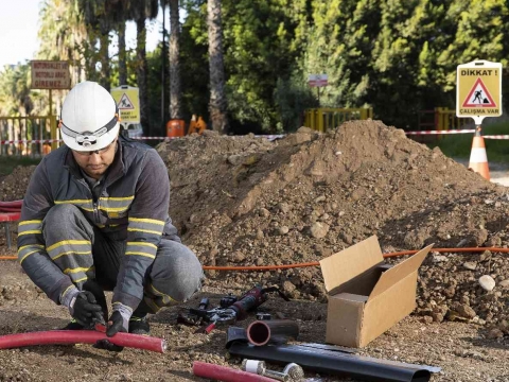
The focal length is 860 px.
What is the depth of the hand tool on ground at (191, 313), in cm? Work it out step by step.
Edge pixels: (176, 318), (206, 318)
Actual size ≈ 17.9 cm
Size in pixels = 206 - 176 = 30 px
Depth = focal length × actual size / size in pixels = 860 × 17.9 / 30 = 513.1 cm
